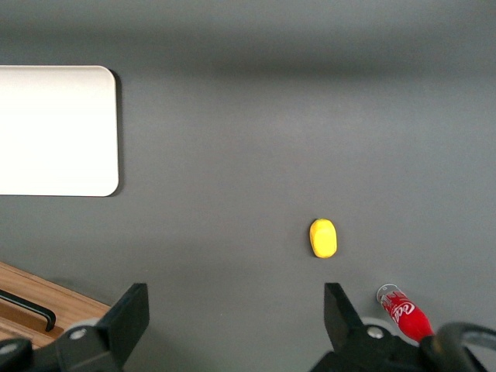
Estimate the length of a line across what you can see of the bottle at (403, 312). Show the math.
Real size ~ 4.6 cm
Edges: (394, 320), (414, 304)
Size in pixels = sqrt((414 - 394)**2 + (320 - 304)**2) = 26 px
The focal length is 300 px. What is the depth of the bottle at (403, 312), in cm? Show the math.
Distance = focal length * real size / size in pixels = 300 * 4.6 / 26 = 53.1 cm
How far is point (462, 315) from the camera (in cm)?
63.4
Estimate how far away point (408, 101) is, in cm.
59.3
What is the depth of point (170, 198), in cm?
62.7
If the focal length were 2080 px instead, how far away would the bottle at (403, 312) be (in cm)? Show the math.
Distance = focal length * real size / size in pixels = 2080 * 4.6 / 26 = 368.0 cm
